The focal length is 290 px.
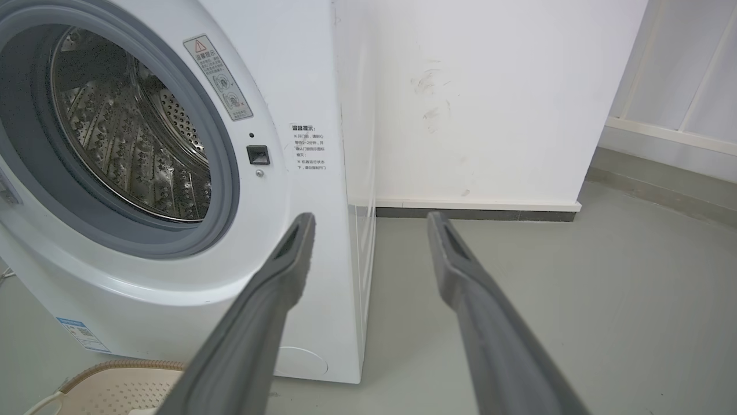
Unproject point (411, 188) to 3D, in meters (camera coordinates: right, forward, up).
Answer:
(0.147, 0.972, 0.066)

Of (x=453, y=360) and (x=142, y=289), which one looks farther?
(x=453, y=360)

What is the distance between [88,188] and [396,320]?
648 mm

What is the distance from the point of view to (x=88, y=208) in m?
0.420

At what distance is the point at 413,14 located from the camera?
27.37 inches

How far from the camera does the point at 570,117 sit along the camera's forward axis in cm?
78.8

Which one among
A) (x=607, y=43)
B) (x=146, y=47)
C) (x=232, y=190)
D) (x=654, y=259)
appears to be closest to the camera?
(x=146, y=47)

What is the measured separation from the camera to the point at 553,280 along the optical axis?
763 millimetres

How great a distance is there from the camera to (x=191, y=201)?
0.680 m

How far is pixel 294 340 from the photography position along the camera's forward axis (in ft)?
1.555

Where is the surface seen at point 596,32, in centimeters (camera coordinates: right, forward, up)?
(56.0, 67.0, 43.0)

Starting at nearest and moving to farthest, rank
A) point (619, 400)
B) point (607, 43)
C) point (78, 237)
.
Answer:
point (78, 237)
point (619, 400)
point (607, 43)

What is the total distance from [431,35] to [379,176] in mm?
434

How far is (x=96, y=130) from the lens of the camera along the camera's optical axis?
21.81 inches

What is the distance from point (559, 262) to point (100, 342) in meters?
1.139

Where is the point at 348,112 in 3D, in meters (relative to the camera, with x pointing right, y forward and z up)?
(-0.021, 0.305, 0.102)

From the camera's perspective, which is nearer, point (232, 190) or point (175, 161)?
point (232, 190)

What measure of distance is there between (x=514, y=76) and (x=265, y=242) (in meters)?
0.755

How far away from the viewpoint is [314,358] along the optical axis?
501 millimetres

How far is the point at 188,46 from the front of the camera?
25.8 centimetres

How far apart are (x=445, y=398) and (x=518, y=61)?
0.804 meters

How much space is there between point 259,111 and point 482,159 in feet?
2.498

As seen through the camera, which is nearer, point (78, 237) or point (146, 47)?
point (146, 47)
